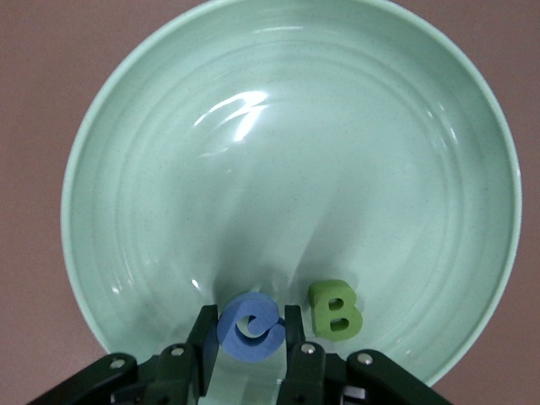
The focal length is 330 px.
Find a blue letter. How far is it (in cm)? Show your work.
Position in the image: (251, 326)
Edges: (238, 296), (261, 360)
Apparent size = sqrt((261 - 238)^2 + (360 - 296)^2) = 68 px
True size: about 3.2 cm
Depth = focal length * true size / apparent size = 330 * 3.2 / 68 = 15.5 cm
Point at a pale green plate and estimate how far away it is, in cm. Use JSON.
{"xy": [170, 212], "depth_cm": 15.5}
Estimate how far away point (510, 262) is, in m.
0.148
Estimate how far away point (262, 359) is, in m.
0.168
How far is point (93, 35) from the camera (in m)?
0.143
